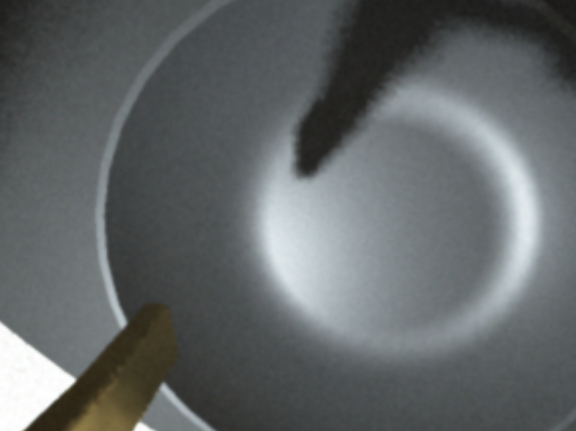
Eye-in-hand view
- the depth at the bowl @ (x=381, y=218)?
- ~16.7 cm
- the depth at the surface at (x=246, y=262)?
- ~18.0 cm
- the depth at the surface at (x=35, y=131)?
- ~18.9 cm
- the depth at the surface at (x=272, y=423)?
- ~17.4 cm
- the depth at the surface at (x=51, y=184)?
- ~19.4 cm
